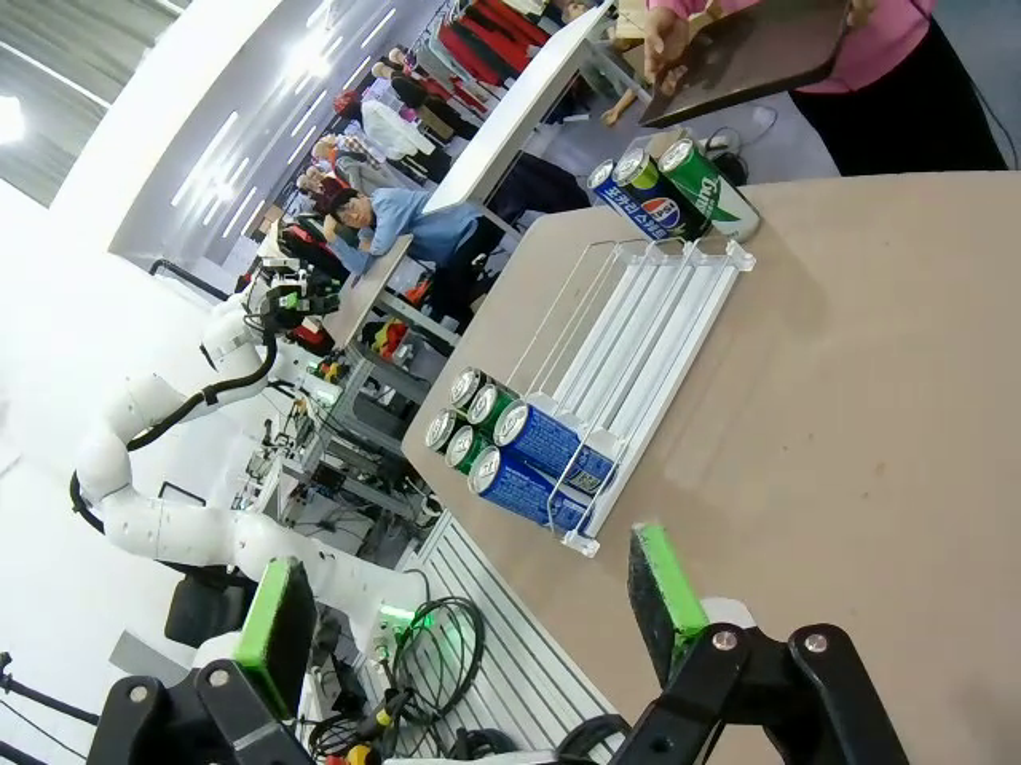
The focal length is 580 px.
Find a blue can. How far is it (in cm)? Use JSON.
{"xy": [530, 434], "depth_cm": 56.1}
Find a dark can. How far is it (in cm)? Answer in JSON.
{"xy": [635, 174], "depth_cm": 65.4}
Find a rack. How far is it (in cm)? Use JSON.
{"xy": [608, 381], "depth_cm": 71.9}
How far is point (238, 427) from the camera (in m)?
2.69
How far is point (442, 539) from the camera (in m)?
1.18
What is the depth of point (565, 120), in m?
4.17
